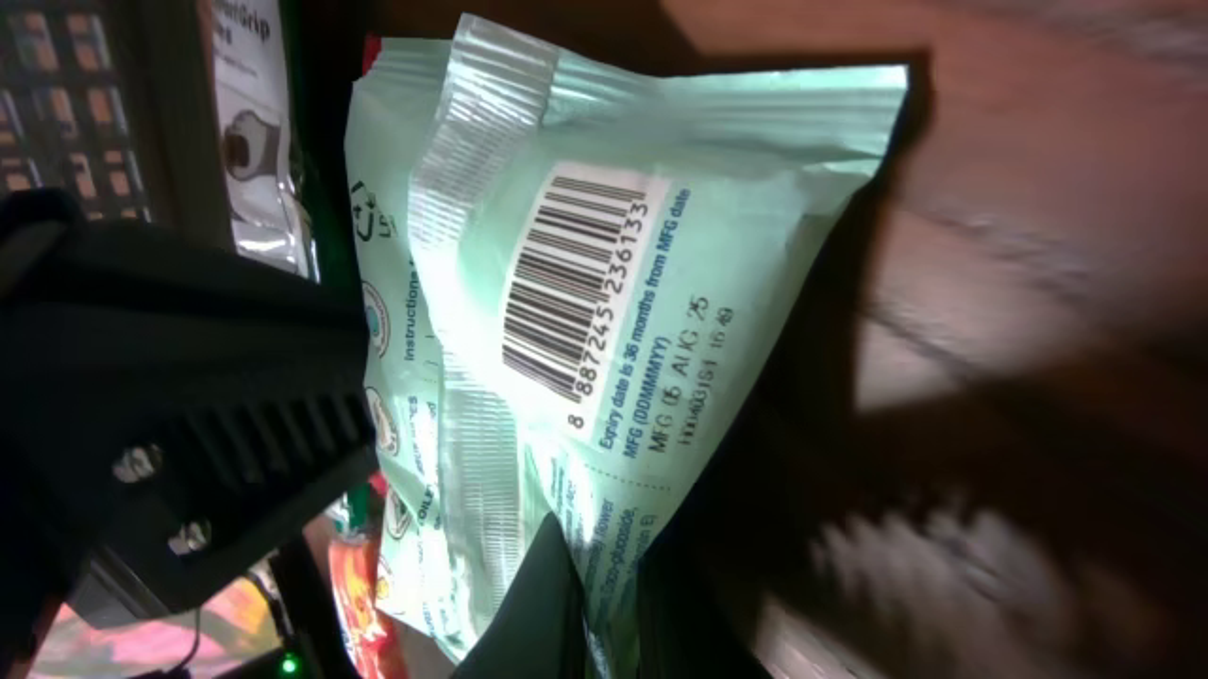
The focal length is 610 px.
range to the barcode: 0.075 meters
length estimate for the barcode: 0.029 meters
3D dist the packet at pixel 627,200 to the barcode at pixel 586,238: 0.007 meters
